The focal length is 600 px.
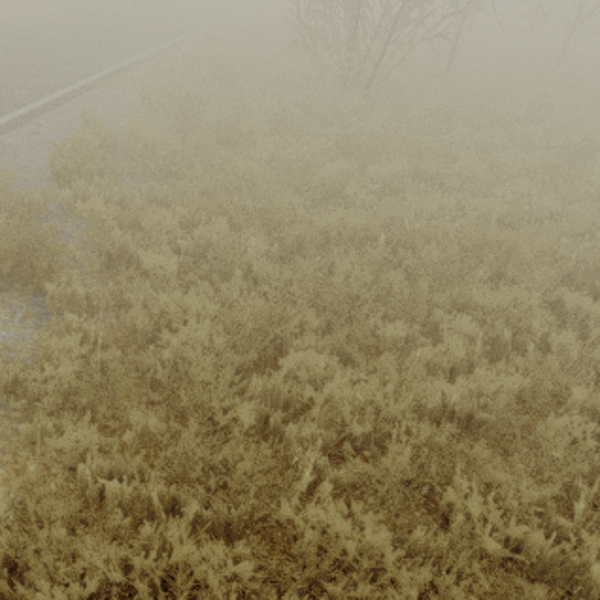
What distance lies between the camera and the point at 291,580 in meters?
3.30

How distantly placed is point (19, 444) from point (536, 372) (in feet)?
14.7

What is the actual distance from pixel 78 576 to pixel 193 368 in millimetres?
1848

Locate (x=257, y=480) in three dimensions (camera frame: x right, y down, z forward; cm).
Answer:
(-28, 116, 374)

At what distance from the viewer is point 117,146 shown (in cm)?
1067

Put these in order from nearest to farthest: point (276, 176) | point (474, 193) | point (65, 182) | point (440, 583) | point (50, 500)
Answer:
point (440, 583), point (50, 500), point (65, 182), point (276, 176), point (474, 193)

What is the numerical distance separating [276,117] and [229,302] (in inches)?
301

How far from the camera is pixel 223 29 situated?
24054 mm

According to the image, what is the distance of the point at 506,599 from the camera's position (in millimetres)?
3686

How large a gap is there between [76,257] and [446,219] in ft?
16.5

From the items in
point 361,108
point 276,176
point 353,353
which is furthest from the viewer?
point 361,108

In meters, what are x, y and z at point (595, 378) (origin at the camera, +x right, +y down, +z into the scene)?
(2.74, 0.81, 6.22)

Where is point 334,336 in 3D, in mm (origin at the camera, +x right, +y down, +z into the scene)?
(287, 377, 5741)

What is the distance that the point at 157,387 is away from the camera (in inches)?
206

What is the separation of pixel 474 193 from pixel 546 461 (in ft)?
22.3

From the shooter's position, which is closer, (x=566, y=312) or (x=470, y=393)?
(x=470, y=393)

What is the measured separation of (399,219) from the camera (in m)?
8.75

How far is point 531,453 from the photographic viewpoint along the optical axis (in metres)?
4.79

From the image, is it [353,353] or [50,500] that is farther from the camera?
[353,353]

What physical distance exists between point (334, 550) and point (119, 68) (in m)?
16.5

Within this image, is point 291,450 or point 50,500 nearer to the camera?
point 50,500

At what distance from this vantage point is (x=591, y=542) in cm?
401
